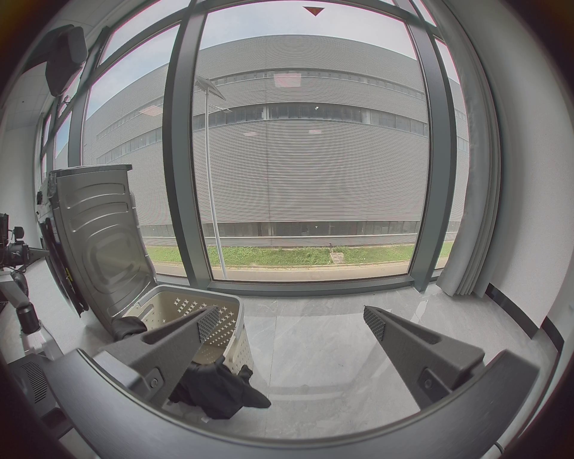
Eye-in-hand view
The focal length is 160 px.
Work out how far the spot at pixel (176, 198) is from the camera's viewpoint. Answer: The depth of the spot at pixel (176, 198) is 651 mm.
Which has more distance from the camera: the spot at pixel (344, 366) or the spot at pixel (304, 221)? Answer: Of the spot at pixel (304, 221) and the spot at pixel (344, 366), the more distant from the viewpoint is the spot at pixel (304, 221).
Which is closer to where the photo was taken from, the spot at pixel (224, 129) or the spot at pixel (413, 275)? Answer: Weighing the spot at pixel (224, 129) against the spot at pixel (413, 275) for camera distance, the nearer is the spot at pixel (224, 129).
So is the spot at pixel (265, 97) further from the camera than 1000 mm, would you say? Answer: no
Depth reading at the spot at pixel (408, 303)? Answer: The z-distance from the camera to the spot at pixel (408, 303) is 743 mm.
Estimate how far the spot at pixel (265, 97) lies from the spot at pixel (344, 366) in the physical scene. Answer: Measured point to point, the spot at pixel (344, 366) and the spot at pixel (265, 97) are 1270 mm apart.
